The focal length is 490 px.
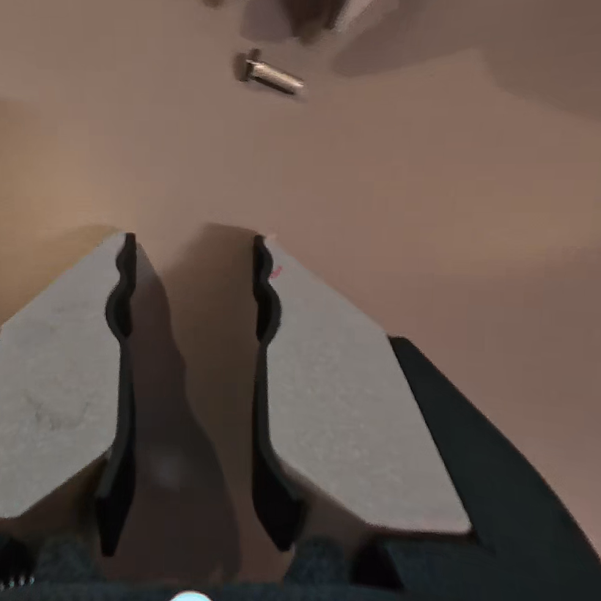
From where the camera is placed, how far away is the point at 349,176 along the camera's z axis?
0.168 metres

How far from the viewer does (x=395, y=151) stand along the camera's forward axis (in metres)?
0.174

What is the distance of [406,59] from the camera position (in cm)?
18.2

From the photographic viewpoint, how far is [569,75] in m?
0.193

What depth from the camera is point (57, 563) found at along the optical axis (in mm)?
54

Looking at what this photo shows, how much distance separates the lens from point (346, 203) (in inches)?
6.54

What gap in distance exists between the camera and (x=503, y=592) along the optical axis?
0.209 ft

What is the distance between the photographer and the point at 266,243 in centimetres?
12.5

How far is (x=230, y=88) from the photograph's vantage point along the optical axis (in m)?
0.166
